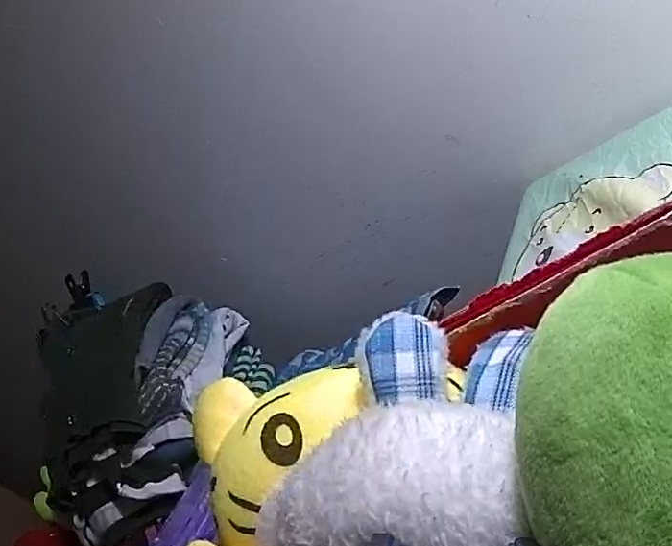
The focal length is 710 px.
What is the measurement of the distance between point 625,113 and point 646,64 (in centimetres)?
5.4

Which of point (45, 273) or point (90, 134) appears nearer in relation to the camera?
point (90, 134)

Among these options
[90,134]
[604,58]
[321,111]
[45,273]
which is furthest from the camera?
[45,273]

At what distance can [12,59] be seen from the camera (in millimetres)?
797

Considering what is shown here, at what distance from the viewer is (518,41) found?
1.938ft

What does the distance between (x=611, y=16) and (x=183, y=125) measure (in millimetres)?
466

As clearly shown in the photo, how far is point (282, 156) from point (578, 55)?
0.33 meters

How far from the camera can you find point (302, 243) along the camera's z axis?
2.800ft

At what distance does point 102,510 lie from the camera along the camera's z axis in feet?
2.60

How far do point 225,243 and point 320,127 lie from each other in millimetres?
236

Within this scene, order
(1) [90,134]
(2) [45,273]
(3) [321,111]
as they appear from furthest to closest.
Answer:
(2) [45,273]
(1) [90,134]
(3) [321,111]

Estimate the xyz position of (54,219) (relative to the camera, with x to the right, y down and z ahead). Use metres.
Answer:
(-0.409, -0.087, 0.985)

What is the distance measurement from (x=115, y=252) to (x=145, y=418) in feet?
1.11

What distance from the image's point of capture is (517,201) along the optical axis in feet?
2.31

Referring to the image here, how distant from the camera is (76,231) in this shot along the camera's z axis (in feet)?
3.23

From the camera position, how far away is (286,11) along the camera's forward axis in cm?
65.1

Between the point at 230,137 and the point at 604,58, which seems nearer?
the point at 604,58

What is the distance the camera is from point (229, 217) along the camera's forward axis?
86.5 cm

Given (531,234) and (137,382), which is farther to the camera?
(137,382)

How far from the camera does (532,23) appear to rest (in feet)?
1.88

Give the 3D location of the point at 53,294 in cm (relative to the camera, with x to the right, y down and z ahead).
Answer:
(-46.7, 2.2, 111.9)

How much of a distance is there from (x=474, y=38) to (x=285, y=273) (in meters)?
0.40

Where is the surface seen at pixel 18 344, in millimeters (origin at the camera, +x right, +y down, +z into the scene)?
(-618, 117, 1290)
